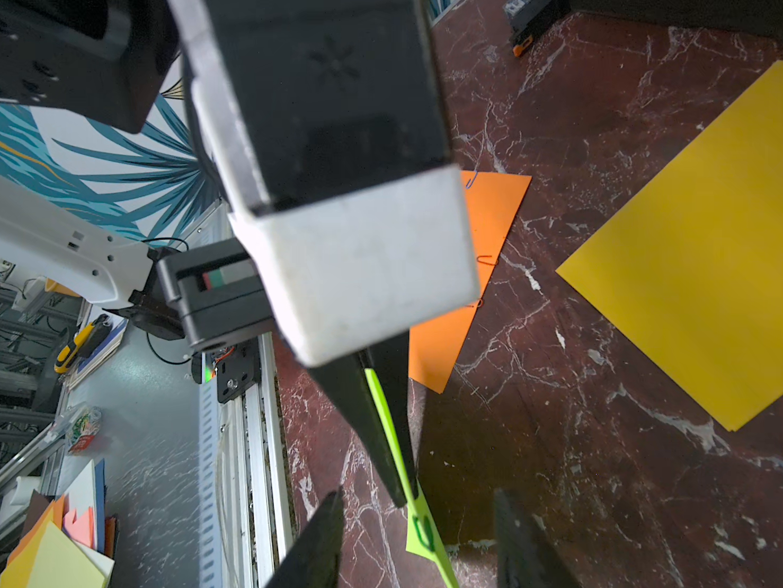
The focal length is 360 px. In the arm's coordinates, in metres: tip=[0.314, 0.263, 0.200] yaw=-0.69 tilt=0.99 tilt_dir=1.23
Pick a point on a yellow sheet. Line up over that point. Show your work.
Yellow sheet: pixel (753, 238)
Where the gripper would land: (543, 497)
Error right in the picture ≈ 0.157 m
Error up in the picture ≈ 0.146 m
Picture right, in the arm's axes = (cos(yaw), sin(yaw)) = (cos(-0.69), sin(-0.69)) = (0.771, -0.637)
Picture up, in the arm's axes = (-sin(yaw), cos(yaw)) = (0.637, 0.771)
Move = error right * picture right + error up * picture up = 0.157 * (0.771, -0.637) + 0.146 * (0.637, 0.771) = (0.214, 0.013) m
New position = tip + move = (0.314, 0.263) + (0.214, 0.013) = (0.528, 0.276) m
Length of the move = sqrt(0.214^2 + 0.013^2) = 0.214 m
Lined up before the move (within 0.02 m)? 0.214 >= 0.02, so no
